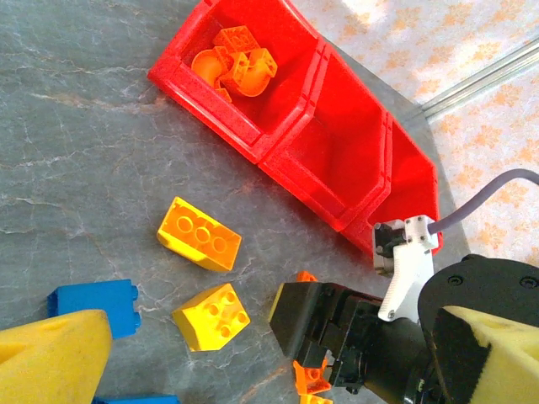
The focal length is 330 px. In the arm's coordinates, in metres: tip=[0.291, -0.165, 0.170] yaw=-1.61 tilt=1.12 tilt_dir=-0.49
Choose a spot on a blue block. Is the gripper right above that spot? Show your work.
Blue block: at (113, 296)
Where the gripper would land: (97, 354)
Error right in the picture ≈ -0.007 m (measured parallel to the ground, though from here the point appears right of the landing spot)
Error up in the picture ≈ 0.028 m
Picture right, in the arm's axes = (cos(yaw), sin(yaw)) = (cos(-1.61), sin(-1.61)) = (-0.039, -0.999)
Picture up, in the arm's axes = (-sin(yaw), cos(yaw)) = (0.999, -0.039)
Move = error right × picture right + error up × picture up = -0.007 × (-0.039, -0.999) + 0.028 × (0.999, -0.039) = (0.028, 0.006) m
Target = tip + move = (0.291, -0.165) + (0.028, 0.006) = (0.319, -0.159) m
Length of the move = √(0.028² + 0.006²) = 0.029 m
Lined up (within 0.02 m)? 0.029 ≥ 0.02, so no
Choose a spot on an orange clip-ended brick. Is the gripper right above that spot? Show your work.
Orange clip-ended brick: at (309, 380)
Where the gripper would land: (97, 354)
Error right in the picture ≈ 0.174 m
Error up in the picture ≈ -0.015 m
Picture right, in the arm's axes = (cos(yaw), sin(yaw)) = (cos(-1.61), sin(-1.61)) = (-0.039, -0.999)
Picture up, in the arm's axes = (-sin(yaw), cos(yaw)) = (0.999, -0.039)
Move = error right × picture right + error up × picture up = 0.174 × (-0.039, -0.999) + (-0.015) × (0.999, -0.039) = (-0.022, -0.173) m
Target = tip + move = (0.291, -0.165) + (-0.022, -0.173) = (0.269, -0.338) m
Length of the move = √((-0.022)² + (-0.173)²) = 0.174 m
Lined up (within 0.02 m)? 0.174 ≥ 0.02, so no
